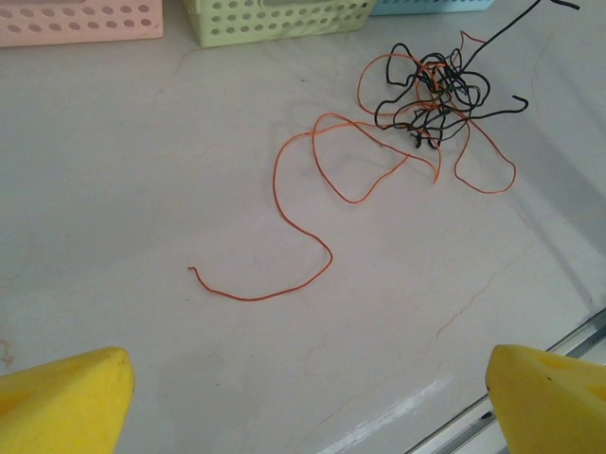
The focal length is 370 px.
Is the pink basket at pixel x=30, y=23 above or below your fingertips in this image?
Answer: above
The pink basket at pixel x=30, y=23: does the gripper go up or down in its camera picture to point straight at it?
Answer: up
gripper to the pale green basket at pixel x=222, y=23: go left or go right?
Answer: left
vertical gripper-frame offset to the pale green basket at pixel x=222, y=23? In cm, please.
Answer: 9.4 up
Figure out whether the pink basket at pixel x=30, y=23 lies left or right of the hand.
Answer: left
